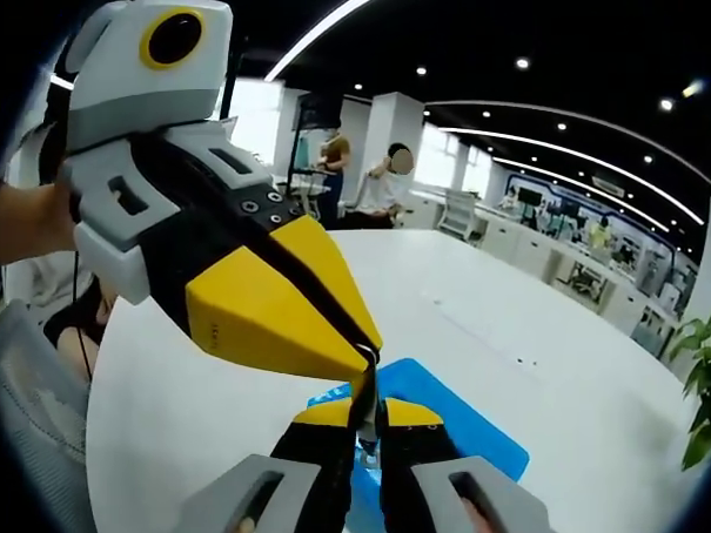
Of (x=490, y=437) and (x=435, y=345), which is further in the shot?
(x=435, y=345)

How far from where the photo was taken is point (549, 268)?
2015 millimetres

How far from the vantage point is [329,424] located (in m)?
0.076

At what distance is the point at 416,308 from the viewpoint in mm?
441

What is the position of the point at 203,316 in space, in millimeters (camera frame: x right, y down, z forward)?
(-33, 10, 45)

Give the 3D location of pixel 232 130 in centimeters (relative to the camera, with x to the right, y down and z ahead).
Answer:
(-36.6, -40.1, 58.3)

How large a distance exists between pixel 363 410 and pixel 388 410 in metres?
0.011

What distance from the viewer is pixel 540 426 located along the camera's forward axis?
7.77 inches

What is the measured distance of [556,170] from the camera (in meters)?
3.869

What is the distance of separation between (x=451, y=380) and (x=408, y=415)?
0.244m

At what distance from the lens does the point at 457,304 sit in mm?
476

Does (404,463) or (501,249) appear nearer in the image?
(404,463)

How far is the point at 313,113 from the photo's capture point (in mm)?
1622

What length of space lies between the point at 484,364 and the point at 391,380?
174mm

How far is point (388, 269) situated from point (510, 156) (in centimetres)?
601.1

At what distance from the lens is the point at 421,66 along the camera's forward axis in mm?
2452

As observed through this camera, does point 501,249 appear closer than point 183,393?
No

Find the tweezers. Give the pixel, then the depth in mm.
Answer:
(363, 405), 79 mm
